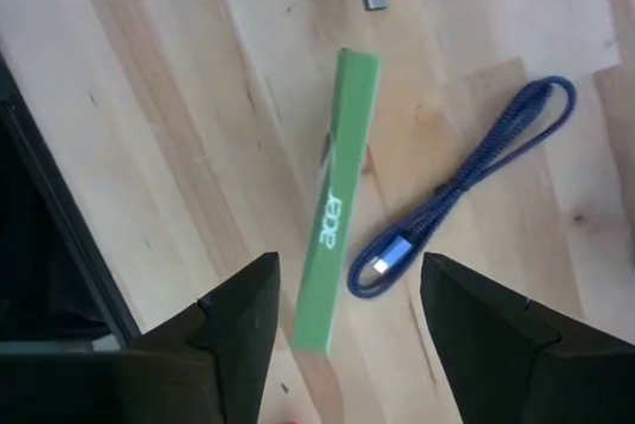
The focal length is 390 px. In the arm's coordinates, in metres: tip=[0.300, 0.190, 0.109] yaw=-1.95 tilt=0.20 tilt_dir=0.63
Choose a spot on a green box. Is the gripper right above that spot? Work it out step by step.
Green box: pixel (337, 203)
Spot straight below the gripper: (374, 189)
Error right in the picture ≈ -0.009 m
Error up in the picture ≈ 0.012 m (as if seen from straight overhead; perspective puts the point's pixel below the landing spot)
Picture right, in the arm's axes = (cos(yaw), sin(yaw)) = (cos(-1.95), sin(-1.95)) = (-0.370, -0.929)
Picture up, in the arm's axes = (-sin(yaw), cos(yaw)) = (0.929, -0.370)
Move = error right * picture right + error up * picture up = -0.009 * (-0.370, -0.929) + 0.012 * (0.929, -0.370) = (0.014, 0.004) m
Goal = tip + move = (0.300, 0.190) + (0.014, 0.004) = (0.314, 0.194) m
Distance to move = sqrt(0.014^2 + 0.004^2) = 0.015 m
Lined up (within 0.02 m)? 0.015 < 0.02, so yes
